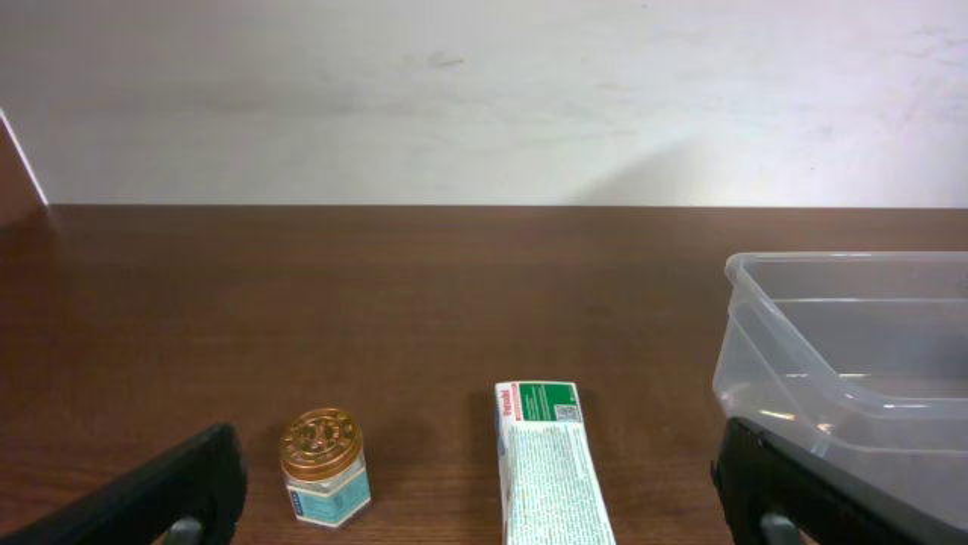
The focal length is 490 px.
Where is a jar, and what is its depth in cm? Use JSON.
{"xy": [321, 447], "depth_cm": 24.1}
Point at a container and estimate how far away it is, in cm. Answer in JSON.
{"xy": [865, 323], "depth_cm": 32.8}
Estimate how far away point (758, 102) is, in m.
0.567
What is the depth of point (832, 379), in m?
0.217
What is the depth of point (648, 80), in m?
0.556
